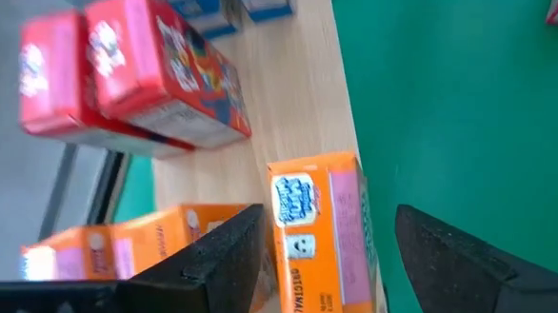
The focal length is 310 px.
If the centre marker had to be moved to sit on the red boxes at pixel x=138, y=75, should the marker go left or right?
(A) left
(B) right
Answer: A
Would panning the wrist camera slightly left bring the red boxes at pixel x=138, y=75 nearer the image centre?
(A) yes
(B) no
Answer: A
